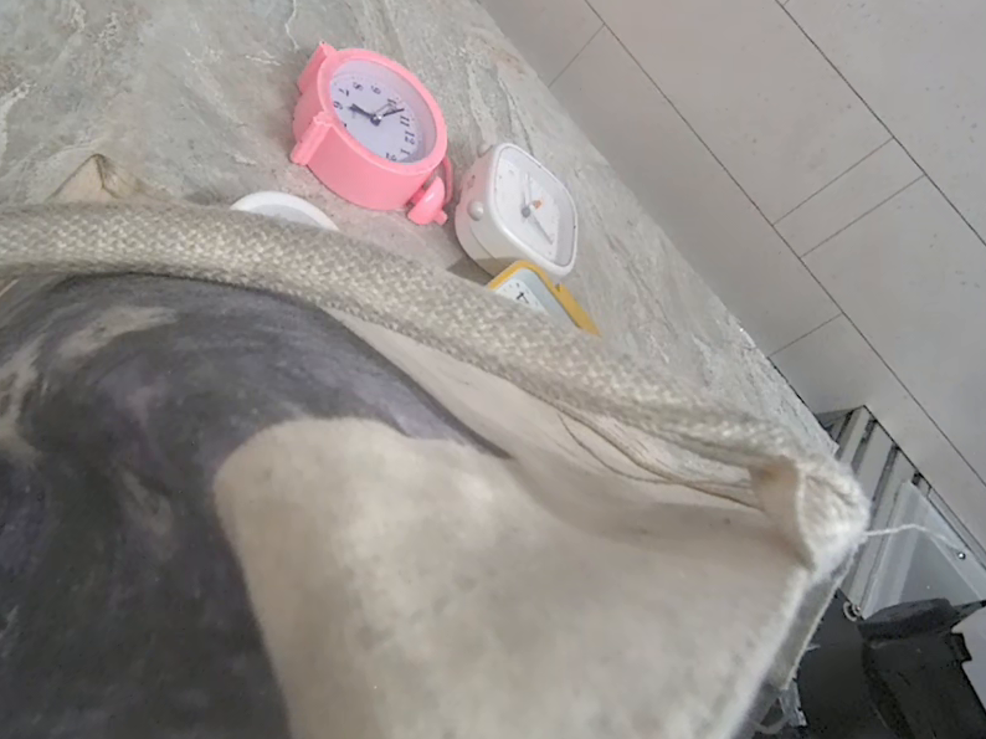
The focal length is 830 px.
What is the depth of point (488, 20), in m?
0.77
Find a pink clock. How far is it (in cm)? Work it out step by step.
Location: (369, 136)
Edges: (296, 108), (444, 152)
Span in the image = √((444 - 296)² + (152 - 108)²) = 154 px
Real span ≈ 10.8 cm
Distance from the camera = focal length × real span / span in the image = 830 × 10.8 / 154 = 58.2 cm
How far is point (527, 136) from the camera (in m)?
0.71
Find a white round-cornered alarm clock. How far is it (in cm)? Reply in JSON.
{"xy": [518, 224], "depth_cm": 59.2}
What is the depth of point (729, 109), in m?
0.73
